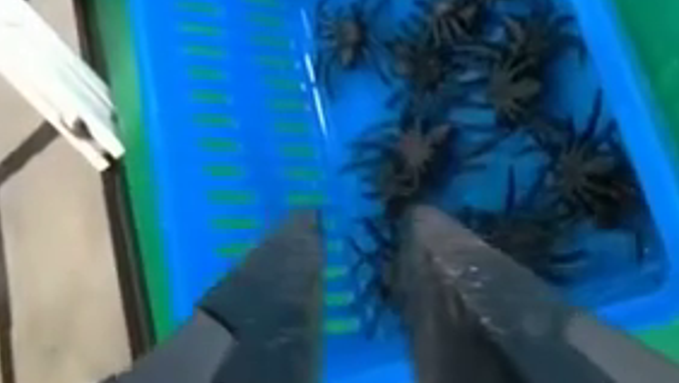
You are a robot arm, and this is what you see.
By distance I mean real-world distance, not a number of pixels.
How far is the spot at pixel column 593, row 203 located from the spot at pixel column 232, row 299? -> Estimated: 118mm.
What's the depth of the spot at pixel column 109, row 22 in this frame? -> The depth is 322mm.
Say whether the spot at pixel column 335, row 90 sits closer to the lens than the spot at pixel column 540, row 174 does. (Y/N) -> N.
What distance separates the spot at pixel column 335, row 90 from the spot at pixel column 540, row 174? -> About 69mm, straight-line.
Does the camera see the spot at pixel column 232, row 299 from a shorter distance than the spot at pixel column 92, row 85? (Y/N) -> Y.
